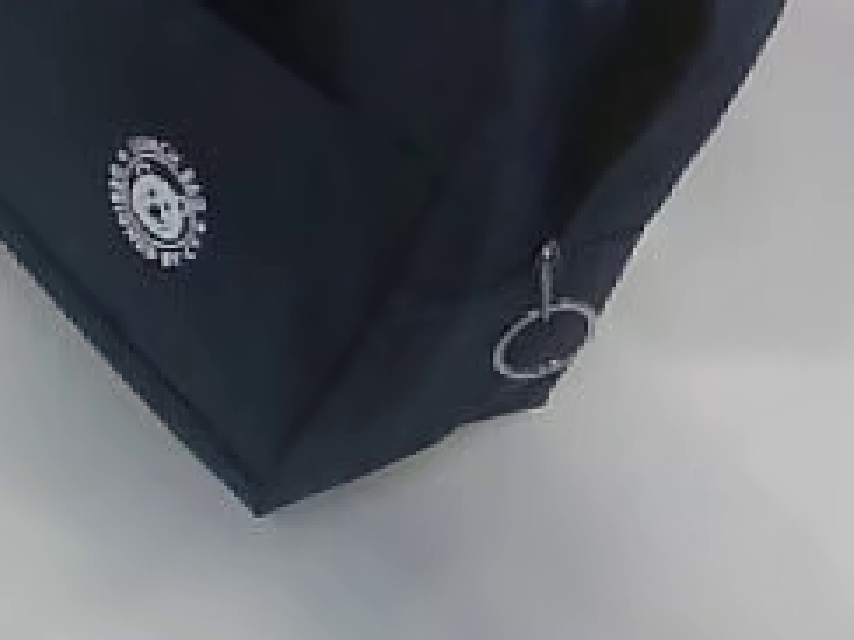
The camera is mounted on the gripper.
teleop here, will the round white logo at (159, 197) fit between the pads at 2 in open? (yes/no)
Yes
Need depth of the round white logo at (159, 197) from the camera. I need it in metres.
0.430 m
